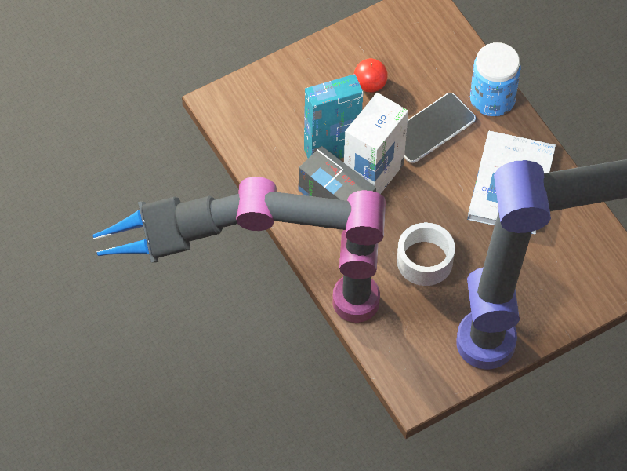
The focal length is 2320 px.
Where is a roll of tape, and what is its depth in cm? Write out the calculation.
Pixel: (429, 236)
Edges: (422, 285), (428, 223)
Apparent span = sqrt((428 - 422)^2 + (285 - 223)^2) = 62 px
Actual span ≈ 10.7 cm
Depth = focal length * actual span / apparent span = 2320 * 10.7 / 62 = 400.4 cm
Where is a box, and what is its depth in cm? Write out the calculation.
Pixel: (331, 114)
Edges: (305, 116), (356, 116)
Apparent span = 356 - 305 = 51 px
Actual span ≈ 8.9 cm
Depth = focal length * actual span / apparent span = 2320 * 8.9 / 51 = 404.9 cm
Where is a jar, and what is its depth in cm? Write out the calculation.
Pixel: (495, 79)
Edges: (473, 76), (518, 82)
Apparent span = sqrt((518 - 473)^2 + (82 - 76)^2) = 45 px
Actual span ≈ 7.8 cm
Depth = focal length * actual span / apparent span = 2320 * 7.8 / 45 = 402.1 cm
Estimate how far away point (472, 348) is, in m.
3.820
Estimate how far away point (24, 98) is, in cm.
486.8
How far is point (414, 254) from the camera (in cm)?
394.7
